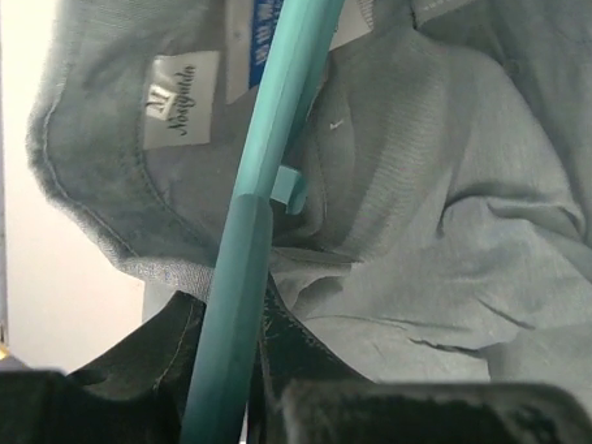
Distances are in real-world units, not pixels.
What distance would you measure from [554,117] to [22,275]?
586 mm

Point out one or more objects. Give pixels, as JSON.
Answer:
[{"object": "stiff hanger", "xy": [286, 133]}, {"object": "collar", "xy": [85, 181]}]

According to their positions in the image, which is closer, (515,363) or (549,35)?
(549,35)

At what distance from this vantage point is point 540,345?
0.327 m

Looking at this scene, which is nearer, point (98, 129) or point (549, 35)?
point (98, 129)

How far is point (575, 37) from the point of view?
281mm

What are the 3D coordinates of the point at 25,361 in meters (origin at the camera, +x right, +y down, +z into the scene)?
(-0.367, 0.189, 0.669)

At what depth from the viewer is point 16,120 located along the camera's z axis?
50.9cm

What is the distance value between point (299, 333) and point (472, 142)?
23.9cm

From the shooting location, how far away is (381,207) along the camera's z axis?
26.1cm

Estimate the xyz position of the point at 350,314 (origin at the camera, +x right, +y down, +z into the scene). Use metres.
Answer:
(0.035, 0.060, 0.339)

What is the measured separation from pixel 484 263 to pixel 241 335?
0.837 feet

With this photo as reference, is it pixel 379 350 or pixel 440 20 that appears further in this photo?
pixel 379 350

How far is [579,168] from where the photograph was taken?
0.298 meters

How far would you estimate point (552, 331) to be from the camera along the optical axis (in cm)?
32.3

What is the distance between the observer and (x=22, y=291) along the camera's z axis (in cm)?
61.3

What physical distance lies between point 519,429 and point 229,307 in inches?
2.37

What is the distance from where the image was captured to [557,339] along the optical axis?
0.324 metres
